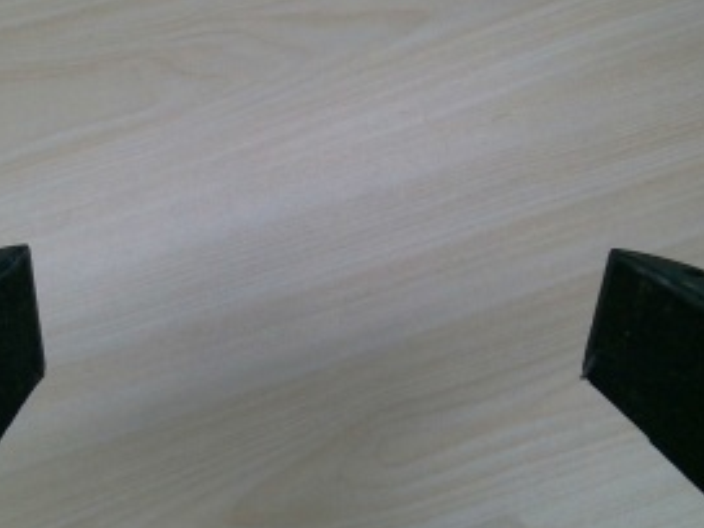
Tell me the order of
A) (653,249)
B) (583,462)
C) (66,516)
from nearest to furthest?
(66,516) < (583,462) < (653,249)

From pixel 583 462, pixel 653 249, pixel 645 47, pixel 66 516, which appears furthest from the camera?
pixel 645 47

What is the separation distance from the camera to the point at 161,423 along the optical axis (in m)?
0.187

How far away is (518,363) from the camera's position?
212mm

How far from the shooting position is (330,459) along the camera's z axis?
0.192 metres

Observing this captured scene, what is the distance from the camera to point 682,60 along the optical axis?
269 mm

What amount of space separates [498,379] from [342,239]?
0.076 metres

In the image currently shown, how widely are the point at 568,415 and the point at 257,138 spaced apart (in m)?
0.156

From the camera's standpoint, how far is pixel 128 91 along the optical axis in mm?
227

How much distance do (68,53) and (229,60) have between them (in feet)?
0.230

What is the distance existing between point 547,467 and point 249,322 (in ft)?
0.375

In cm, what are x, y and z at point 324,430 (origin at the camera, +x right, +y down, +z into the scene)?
(-1.0, 5.8, 19.4)

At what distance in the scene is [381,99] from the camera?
0.242m

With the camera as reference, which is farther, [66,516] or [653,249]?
[653,249]

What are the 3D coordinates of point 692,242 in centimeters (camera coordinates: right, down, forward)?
(13.2, -0.9, 23.9)

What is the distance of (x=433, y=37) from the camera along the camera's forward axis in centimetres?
25.6

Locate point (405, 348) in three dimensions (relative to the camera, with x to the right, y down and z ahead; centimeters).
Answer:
(1.8, 3.0, 20.8)

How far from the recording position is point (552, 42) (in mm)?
263

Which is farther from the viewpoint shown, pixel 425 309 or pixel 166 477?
pixel 425 309

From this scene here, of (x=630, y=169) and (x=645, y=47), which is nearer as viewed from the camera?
(x=630, y=169)

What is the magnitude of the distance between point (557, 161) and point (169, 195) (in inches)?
6.22

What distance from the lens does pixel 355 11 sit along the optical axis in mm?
255

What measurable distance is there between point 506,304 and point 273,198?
0.097 m
